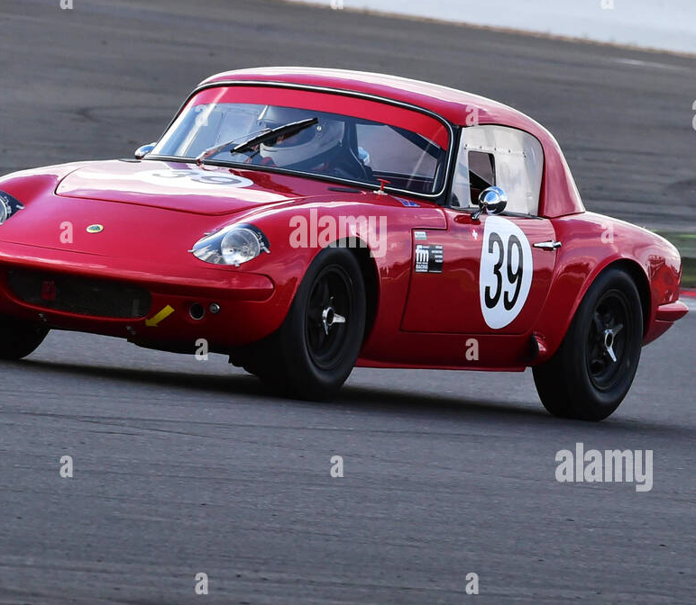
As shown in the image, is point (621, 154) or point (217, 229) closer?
point (217, 229)

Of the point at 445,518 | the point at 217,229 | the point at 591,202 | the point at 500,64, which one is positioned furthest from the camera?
the point at 500,64

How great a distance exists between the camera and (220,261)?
15936mm

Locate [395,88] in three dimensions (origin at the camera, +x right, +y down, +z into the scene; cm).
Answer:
(20, -89, 1857)

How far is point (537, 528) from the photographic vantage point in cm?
1333

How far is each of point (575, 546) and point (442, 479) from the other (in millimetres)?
1705

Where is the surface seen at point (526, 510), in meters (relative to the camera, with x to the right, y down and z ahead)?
(0.56, 0.65, 13.91)

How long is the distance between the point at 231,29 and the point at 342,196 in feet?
86.2

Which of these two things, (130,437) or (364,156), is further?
(364,156)

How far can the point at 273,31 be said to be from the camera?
43.5 metres

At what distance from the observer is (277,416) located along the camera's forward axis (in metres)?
16.1

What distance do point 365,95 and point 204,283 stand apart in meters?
2.73

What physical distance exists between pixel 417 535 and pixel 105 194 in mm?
4329

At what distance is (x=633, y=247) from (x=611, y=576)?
25.1 ft

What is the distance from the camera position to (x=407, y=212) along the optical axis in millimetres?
17421

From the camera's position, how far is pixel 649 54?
1910 inches

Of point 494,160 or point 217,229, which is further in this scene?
point 494,160

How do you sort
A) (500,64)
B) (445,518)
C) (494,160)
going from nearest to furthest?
(445,518)
(494,160)
(500,64)

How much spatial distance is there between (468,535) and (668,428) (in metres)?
6.46

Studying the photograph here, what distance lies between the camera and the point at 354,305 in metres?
16.8

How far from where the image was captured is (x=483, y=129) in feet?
61.9

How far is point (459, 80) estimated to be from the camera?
4046cm

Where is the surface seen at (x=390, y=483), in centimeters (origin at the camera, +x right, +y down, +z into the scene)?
(14, 58, 1418)
